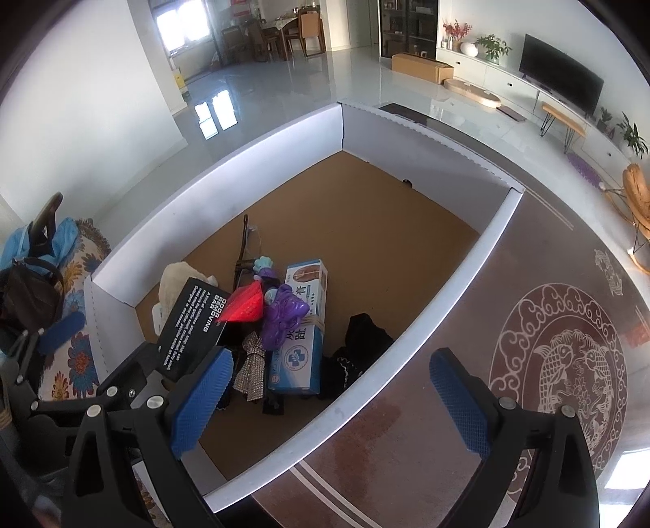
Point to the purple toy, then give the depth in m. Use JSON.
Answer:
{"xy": [284, 315], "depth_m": 0.196}

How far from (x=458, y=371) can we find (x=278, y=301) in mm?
148

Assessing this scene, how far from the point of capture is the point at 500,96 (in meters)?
1.634

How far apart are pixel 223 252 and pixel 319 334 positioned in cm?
16.4

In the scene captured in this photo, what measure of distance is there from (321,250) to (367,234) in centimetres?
5.3

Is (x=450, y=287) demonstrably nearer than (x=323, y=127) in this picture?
Yes

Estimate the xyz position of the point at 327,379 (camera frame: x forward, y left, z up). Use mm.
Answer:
(194, 2, -81)

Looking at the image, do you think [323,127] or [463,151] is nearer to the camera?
[463,151]

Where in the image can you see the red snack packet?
(246, 307)

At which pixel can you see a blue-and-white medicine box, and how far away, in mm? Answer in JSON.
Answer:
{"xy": [303, 337], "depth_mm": 195}

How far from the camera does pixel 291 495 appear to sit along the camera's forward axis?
0.499ft

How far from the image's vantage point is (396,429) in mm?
178

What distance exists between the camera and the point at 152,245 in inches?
10.43

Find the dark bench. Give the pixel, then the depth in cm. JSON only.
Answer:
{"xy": [467, 406], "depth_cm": 7.4}

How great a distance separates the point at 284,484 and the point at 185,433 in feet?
0.491

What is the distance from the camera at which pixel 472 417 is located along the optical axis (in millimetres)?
69

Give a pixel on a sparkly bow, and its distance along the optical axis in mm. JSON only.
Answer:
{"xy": [250, 370], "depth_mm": 188}

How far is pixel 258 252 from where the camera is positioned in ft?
0.894

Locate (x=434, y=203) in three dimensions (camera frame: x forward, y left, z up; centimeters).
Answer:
(28.5, -13.0, 9.5)

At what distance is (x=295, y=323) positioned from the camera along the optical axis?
0.652 ft

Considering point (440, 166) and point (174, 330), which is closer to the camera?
point (174, 330)

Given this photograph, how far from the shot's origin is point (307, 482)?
0.521 ft
